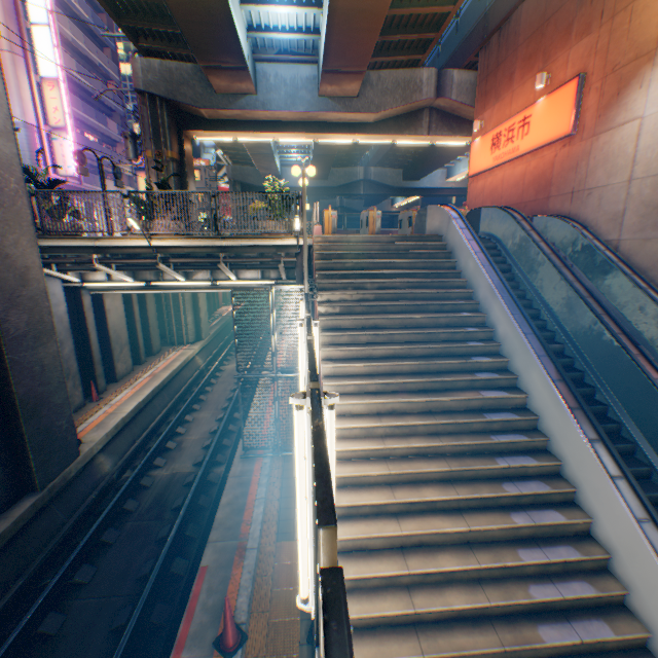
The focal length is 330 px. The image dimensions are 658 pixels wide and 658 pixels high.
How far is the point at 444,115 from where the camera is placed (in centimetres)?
1975

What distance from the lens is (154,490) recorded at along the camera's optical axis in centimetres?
995

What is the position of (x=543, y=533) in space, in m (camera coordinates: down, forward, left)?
(3.12, 5.04, -3.28)

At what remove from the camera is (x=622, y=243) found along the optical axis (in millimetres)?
8992

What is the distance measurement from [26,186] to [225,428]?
9583 millimetres

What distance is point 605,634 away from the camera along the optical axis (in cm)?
419

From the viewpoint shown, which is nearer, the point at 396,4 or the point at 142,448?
the point at 142,448

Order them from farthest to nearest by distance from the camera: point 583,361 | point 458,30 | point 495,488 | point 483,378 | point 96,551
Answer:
point 458,30, point 96,551, point 583,361, point 483,378, point 495,488

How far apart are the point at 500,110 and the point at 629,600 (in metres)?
16.8

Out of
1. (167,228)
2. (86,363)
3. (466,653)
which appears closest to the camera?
(466,653)

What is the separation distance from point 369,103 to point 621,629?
70.0ft

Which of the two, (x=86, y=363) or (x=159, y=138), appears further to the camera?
(x=159, y=138)

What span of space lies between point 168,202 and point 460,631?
11.3 meters

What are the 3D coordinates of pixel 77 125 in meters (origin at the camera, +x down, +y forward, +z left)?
(-19.50, 31.59, 24.14)

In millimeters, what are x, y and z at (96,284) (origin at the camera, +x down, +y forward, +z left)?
(-1603, 11789, 8344)

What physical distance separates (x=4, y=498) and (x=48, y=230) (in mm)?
7175

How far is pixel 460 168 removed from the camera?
120 feet

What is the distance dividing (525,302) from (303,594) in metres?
8.93

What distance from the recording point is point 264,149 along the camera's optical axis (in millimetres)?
27281

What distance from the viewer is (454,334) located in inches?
296

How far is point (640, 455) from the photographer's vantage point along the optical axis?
6.22 m

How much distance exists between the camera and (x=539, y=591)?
14.7ft

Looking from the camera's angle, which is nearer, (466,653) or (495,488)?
(466,653)
